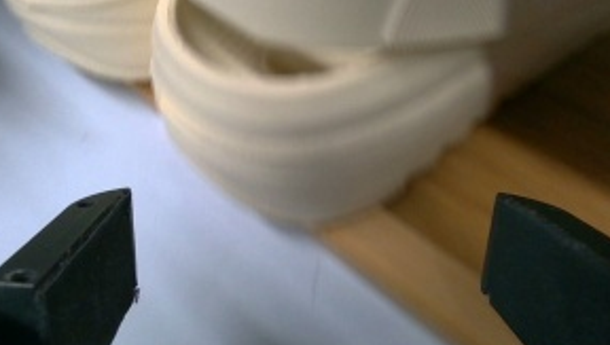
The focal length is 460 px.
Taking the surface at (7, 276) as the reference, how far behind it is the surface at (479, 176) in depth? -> About 10.3 centimeters.
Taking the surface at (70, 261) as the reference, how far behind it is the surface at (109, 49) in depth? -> About 11.1 centimeters.
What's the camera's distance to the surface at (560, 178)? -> About 16.2 centimeters.
